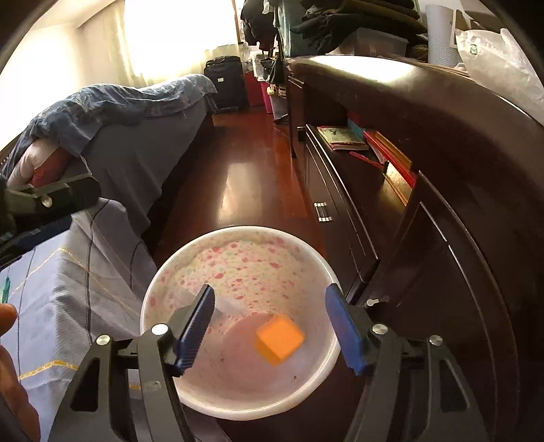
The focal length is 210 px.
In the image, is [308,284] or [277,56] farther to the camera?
[277,56]

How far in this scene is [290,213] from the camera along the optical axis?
3.022ft

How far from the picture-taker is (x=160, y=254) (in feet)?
2.694

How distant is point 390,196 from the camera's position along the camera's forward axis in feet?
1.263

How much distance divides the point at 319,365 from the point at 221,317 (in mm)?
253

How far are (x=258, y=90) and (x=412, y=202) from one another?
2.526 meters

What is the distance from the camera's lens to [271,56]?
1173 mm

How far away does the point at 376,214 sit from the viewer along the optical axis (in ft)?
1.152

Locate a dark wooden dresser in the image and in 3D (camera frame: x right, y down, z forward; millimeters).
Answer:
[442,203], at (145, -25, 128)

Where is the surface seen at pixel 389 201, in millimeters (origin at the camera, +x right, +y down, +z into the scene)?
(249, -67, 374)

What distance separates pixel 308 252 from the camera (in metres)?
0.229

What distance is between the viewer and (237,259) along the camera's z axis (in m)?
0.298

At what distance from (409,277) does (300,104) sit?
2.410ft

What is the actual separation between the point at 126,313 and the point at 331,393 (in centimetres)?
50.2

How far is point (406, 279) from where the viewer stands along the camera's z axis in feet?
0.652

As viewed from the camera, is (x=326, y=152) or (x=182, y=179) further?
(x=182, y=179)

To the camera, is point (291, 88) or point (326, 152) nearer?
point (326, 152)

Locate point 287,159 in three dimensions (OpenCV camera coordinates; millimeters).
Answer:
(116, -465, 1249)

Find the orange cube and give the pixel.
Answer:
(279, 336)
